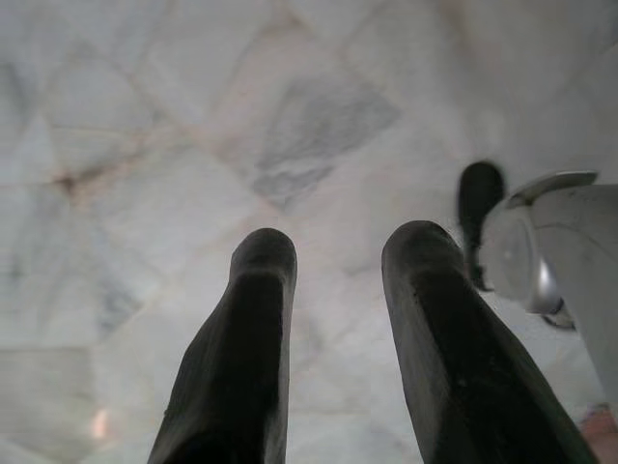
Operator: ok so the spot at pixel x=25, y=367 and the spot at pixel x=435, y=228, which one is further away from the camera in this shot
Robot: The spot at pixel x=25, y=367
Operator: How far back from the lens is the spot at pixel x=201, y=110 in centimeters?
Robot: About 59.4 centimeters
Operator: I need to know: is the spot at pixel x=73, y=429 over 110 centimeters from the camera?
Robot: No
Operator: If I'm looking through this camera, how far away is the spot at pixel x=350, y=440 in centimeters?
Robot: About 63.7 centimeters
